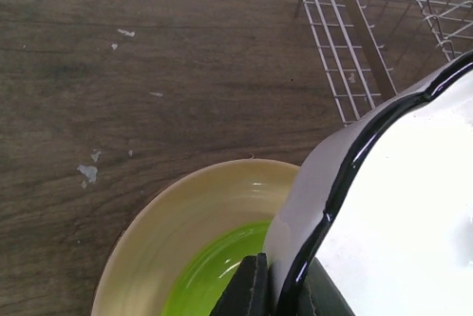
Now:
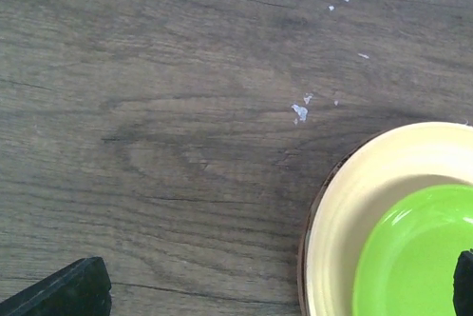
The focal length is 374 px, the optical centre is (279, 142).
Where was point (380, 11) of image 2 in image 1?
[170, 43]
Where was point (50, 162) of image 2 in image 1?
out of view
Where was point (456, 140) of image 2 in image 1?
[246, 175]
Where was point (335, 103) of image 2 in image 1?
[130, 153]
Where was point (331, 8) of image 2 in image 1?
[115, 46]
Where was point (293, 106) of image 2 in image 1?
[79, 167]
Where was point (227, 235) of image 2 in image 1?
out of view
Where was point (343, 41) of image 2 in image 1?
[131, 81]
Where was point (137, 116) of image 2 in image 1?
out of view
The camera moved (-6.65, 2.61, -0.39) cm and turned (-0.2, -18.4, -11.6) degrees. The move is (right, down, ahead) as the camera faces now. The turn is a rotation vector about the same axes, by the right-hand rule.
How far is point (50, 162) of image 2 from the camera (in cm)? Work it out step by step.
In image 1: out of view, so can't triangulate
Depth by eye ≈ 26.0 cm
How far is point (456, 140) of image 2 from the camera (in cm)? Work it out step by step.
In image 1: (246, 175)
Lens distortion: small
Without the rotation = (246, 175) rotated by (0.2, 18.4, 11.6) degrees = (361, 179)
Shift in x = 361 − 456 = -95 px
Pixels from centre = 361 − 279 = 82 px
Depth = (focal length × move right − pixels from centre × move ahead) / shift = (374 × (-6.65) − 82 × (-0.39)) / (-95) = (-2487.1 − (-31.98)) / (-95) = -2455.12 / (-95) = 25.8 cm
